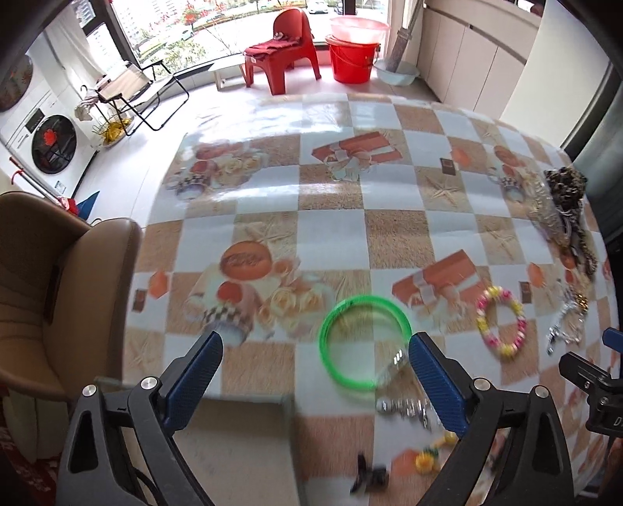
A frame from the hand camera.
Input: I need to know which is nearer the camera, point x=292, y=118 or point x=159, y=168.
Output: point x=292, y=118
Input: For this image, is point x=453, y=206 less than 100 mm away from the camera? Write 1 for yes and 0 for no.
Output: 0
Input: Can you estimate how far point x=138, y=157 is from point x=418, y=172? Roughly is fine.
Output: 1696 mm
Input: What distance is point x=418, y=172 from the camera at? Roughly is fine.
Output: 247 mm
